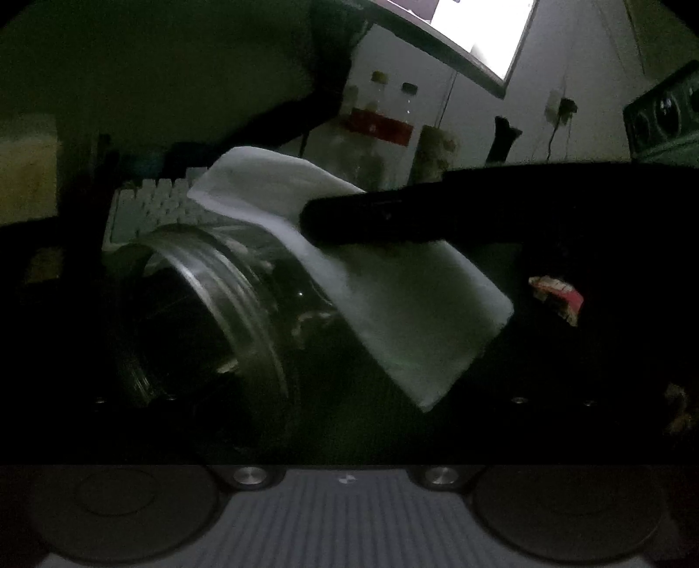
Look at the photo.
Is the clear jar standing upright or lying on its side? Lying on its side
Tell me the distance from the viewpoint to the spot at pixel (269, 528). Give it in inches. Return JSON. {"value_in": 1.7}
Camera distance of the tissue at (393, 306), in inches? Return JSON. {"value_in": 4.9}
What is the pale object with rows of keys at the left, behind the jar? A keyboard
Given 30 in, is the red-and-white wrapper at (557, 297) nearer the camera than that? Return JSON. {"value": true}
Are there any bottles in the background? Yes
